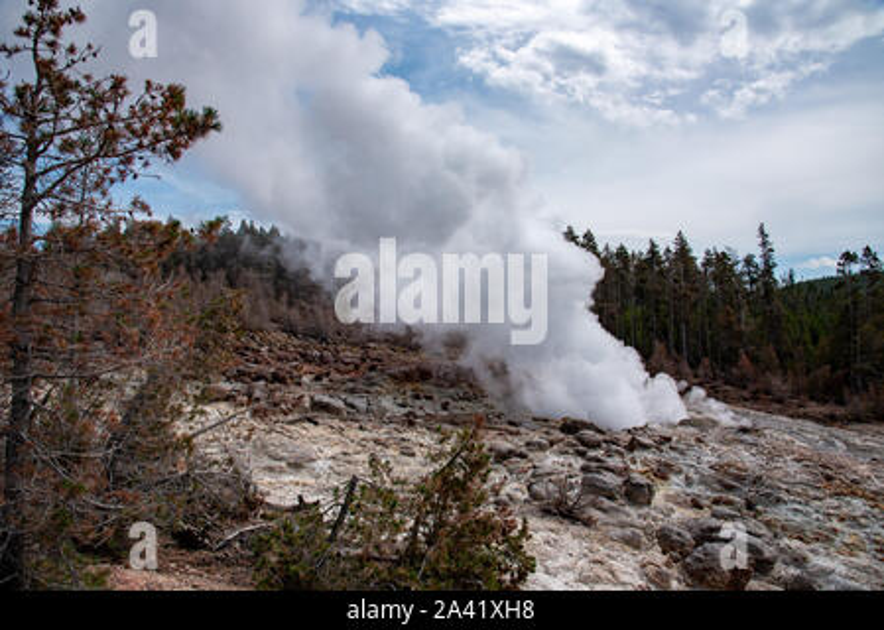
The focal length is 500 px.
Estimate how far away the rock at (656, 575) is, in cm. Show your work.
Endpoints: (643, 577), (672, 577)
Actual span ≈ 34.4 cm
Span in the image = 672 - 643 = 29 px
Distance from the camera = focal length × actual span / span in the image = 500 × 34.4 / 29 = 593.1 cm
